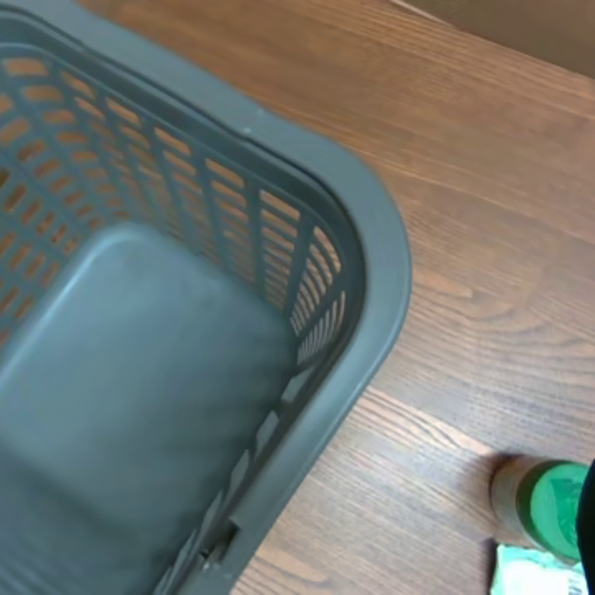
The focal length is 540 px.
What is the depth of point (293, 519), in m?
0.466
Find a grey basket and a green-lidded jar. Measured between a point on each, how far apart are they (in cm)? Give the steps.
Grey basket: at (68, 271), depth ≈ 50.4 cm
Green-lidded jar: at (536, 490), depth ≈ 37.6 cm
Offset across the image ≈ 40.6 cm
Depth offset = 50.4 − 37.6 = 12.8 cm
Straight-line distance = √(offset across the image² + depth offset²) = √(40.6² + 12.8²) = 42.6 cm
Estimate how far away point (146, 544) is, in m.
0.448
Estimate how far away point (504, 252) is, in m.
0.504
